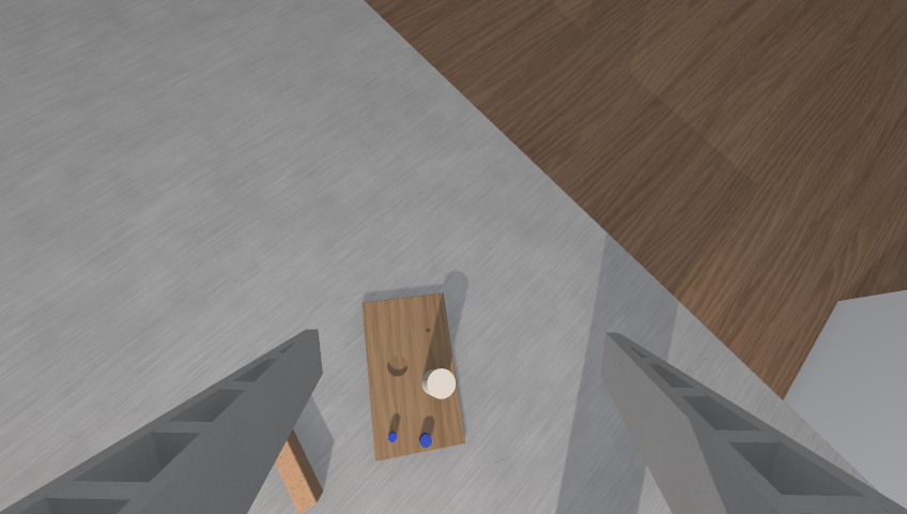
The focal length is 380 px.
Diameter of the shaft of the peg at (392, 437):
0.008 m
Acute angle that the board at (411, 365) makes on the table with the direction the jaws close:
80°
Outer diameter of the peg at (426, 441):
0.012 m
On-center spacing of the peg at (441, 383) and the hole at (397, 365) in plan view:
0.042 m
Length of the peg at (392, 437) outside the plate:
0.012 m
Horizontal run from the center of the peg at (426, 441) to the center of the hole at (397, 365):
0.077 m
